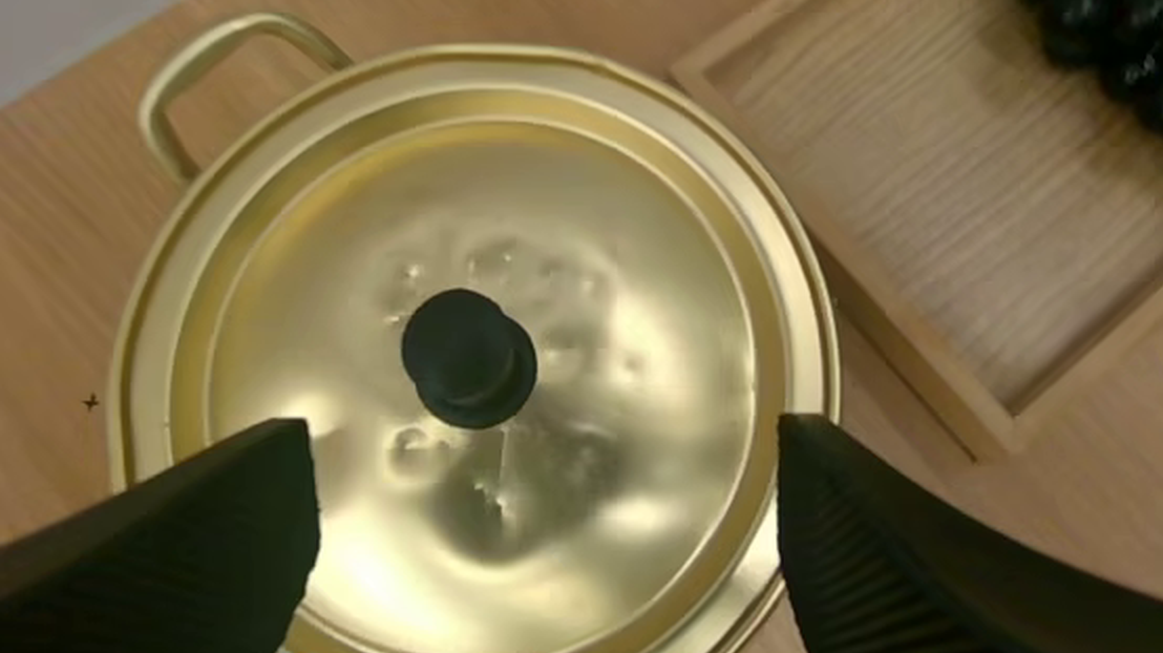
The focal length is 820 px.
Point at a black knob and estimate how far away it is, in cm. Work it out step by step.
Pixel: (471, 357)
Endpoints: (423, 404), (510, 318)
Apparent size = sqrt((510 - 423)**2 + (404 - 318)**2) = 122 px
Real size ~ 2.5 cm
Depth = focal length * real size / apparent size = 820 * 2.5 / 122 = 16.8 cm
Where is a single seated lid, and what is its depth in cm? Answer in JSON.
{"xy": [576, 269], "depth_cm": 19.7}
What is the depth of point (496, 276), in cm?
19.4
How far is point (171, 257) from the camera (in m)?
0.19
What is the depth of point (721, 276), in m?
0.20
